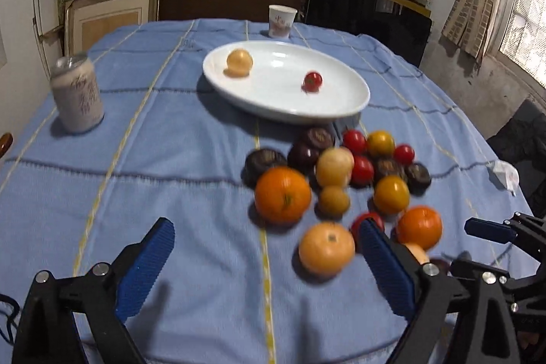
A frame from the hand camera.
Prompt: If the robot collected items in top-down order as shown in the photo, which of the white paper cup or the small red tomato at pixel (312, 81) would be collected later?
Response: The small red tomato

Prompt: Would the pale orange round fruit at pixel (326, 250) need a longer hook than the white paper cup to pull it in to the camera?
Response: No

